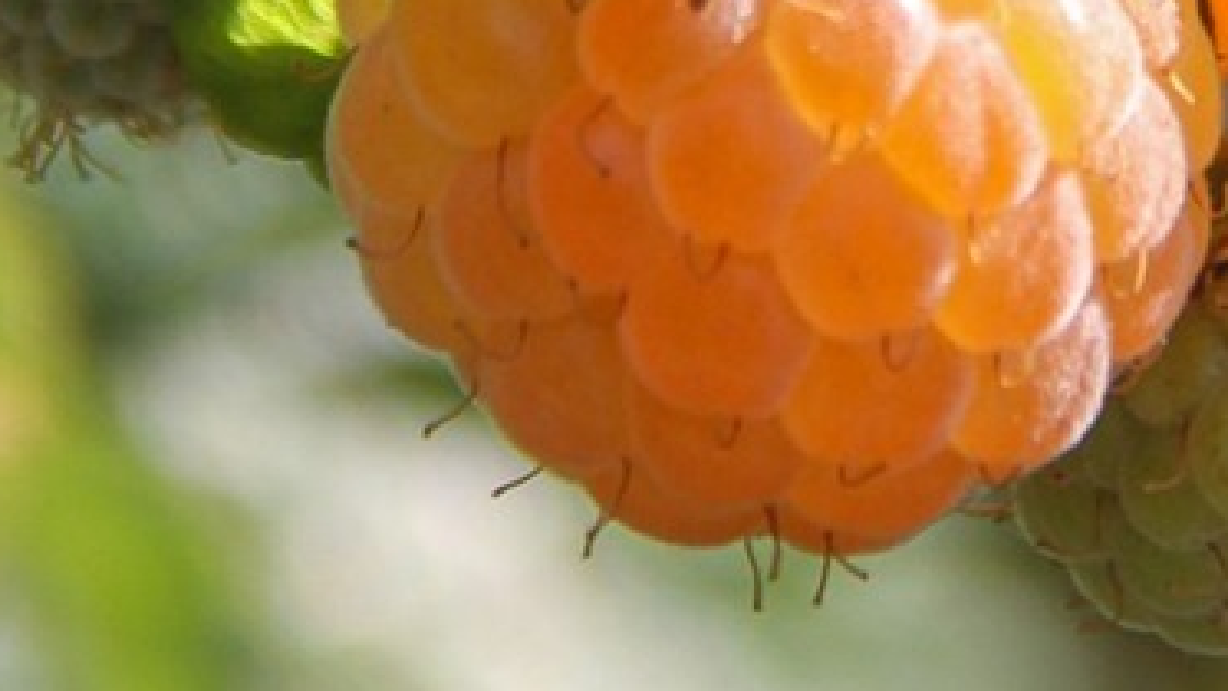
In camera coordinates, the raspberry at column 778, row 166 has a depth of 15 cm.
